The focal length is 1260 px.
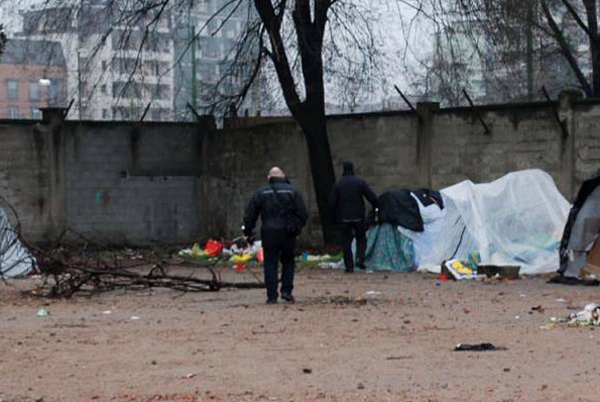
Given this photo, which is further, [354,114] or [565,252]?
[354,114]

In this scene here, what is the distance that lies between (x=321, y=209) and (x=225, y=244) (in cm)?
241

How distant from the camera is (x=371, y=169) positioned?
26.7m

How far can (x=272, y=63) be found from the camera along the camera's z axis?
87.1 feet

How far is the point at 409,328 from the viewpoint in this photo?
1261 cm

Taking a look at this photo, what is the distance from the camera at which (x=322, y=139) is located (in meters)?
25.9

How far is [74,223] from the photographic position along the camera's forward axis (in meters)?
29.2

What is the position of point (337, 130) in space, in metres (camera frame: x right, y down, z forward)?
(0.81, -1.52, 27.40)

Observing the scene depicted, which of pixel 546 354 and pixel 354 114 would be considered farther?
pixel 354 114

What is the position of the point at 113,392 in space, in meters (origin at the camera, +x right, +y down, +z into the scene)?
(-1.29, 1.33, 8.93)

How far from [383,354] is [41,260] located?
849 cm

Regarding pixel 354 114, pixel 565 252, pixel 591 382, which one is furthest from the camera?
pixel 354 114

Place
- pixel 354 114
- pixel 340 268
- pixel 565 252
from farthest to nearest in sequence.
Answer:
1. pixel 354 114
2. pixel 340 268
3. pixel 565 252

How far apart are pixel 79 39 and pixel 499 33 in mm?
8385

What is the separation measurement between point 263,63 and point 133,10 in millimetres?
3336

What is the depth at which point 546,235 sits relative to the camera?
2045cm

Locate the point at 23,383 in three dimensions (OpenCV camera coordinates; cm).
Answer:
(-202, 133, 947)

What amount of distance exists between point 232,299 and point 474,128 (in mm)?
9613

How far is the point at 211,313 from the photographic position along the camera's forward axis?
47.2ft

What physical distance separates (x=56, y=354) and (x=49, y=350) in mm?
248

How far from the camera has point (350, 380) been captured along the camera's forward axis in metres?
9.25

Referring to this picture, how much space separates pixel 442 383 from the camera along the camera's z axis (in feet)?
29.4
